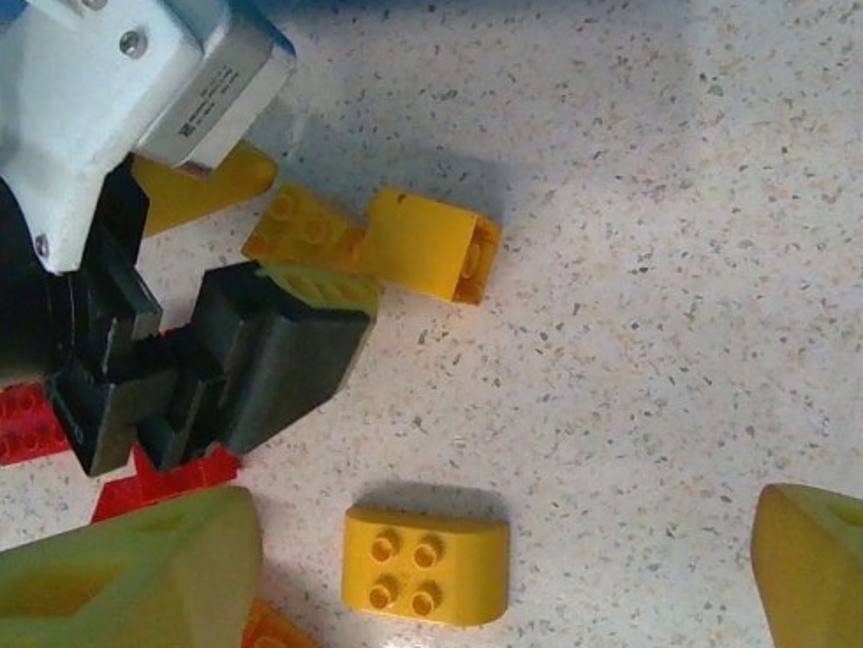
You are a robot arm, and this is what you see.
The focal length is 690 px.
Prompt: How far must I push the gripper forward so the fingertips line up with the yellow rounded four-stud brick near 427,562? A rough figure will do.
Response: 99 mm.

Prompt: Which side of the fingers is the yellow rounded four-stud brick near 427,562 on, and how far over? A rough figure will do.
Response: 25 mm left.

